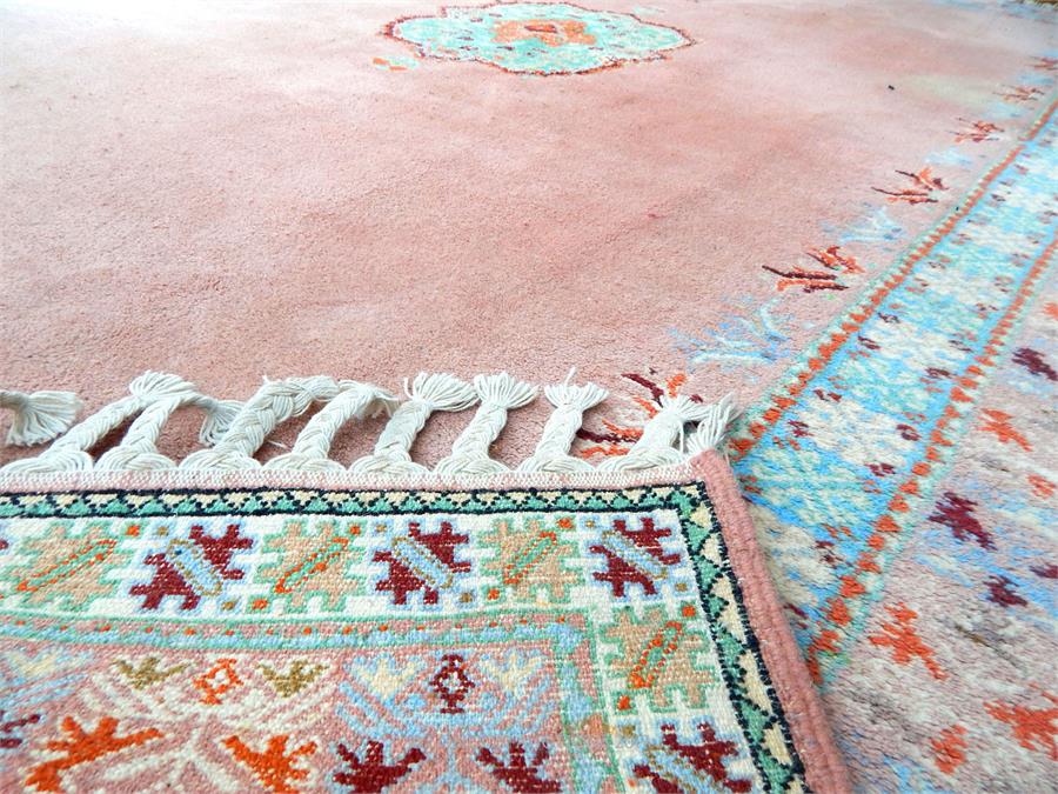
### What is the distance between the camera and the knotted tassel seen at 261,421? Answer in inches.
16.6 in

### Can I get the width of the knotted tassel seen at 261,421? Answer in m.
0.017 m

